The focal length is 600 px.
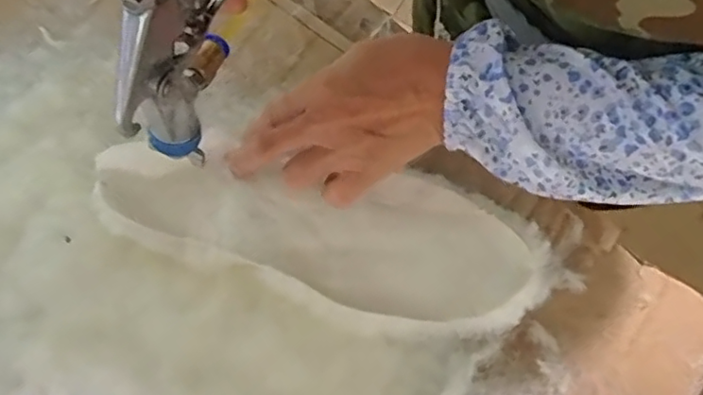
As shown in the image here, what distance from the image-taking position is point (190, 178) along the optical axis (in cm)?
38.4

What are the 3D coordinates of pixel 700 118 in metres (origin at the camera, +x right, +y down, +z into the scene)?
(0.159, -0.036, 0.271)

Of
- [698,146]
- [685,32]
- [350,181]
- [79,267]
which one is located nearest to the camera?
[685,32]

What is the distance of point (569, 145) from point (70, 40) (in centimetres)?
34.5

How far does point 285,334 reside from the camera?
376 millimetres

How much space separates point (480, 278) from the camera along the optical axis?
1.215 feet

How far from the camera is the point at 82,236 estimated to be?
38.9 centimetres

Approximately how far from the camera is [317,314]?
375 mm

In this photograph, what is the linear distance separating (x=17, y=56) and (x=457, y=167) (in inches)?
12.61

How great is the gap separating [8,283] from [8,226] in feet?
0.12

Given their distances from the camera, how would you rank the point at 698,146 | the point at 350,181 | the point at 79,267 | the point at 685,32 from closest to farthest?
1. the point at 685,32
2. the point at 698,146
3. the point at 350,181
4. the point at 79,267

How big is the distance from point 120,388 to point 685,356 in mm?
384

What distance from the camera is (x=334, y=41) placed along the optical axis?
0.43 m

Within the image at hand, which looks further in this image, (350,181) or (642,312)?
(642,312)

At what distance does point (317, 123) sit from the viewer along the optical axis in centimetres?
33.7

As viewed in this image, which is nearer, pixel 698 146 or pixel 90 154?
pixel 698 146

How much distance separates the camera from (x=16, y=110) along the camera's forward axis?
41.2 centimetres

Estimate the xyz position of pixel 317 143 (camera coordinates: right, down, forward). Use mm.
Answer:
(-19, -31, 342)

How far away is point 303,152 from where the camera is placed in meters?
0.35

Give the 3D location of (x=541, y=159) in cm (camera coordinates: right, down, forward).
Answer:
(9.7, -1.9, 30.3)

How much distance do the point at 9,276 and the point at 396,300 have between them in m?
0.26

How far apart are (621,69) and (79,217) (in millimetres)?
334

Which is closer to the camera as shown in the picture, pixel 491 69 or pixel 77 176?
pixel 491 69
